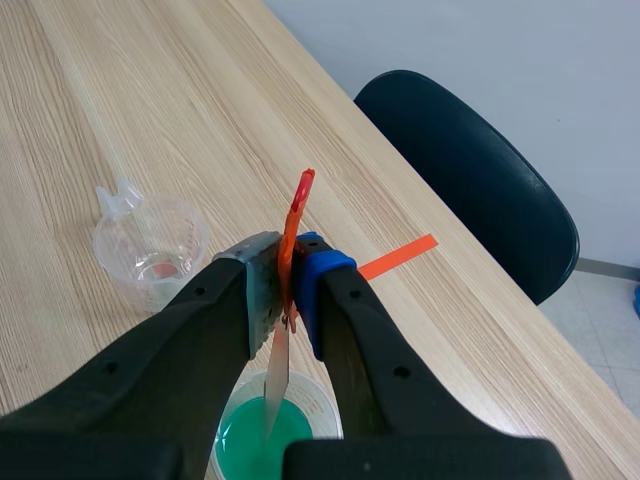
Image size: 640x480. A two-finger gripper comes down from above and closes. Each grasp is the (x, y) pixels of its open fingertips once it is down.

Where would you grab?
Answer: [[86, 229], [133, 248]]

